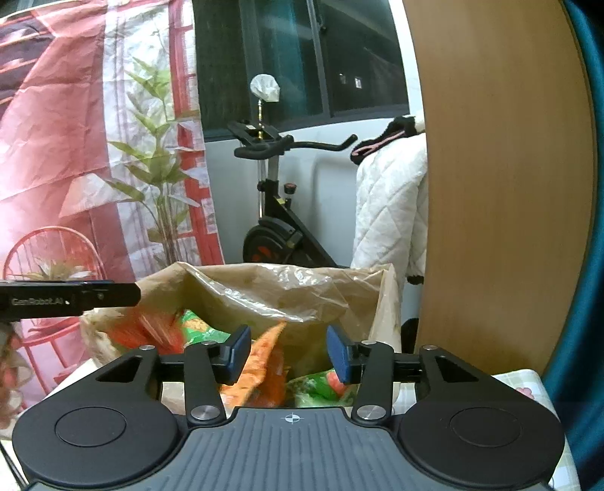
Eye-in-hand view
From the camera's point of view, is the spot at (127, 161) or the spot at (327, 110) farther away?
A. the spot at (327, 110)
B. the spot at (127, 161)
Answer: A
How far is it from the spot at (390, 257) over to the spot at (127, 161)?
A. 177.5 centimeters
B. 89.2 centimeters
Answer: B
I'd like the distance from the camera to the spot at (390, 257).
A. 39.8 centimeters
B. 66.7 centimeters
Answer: B
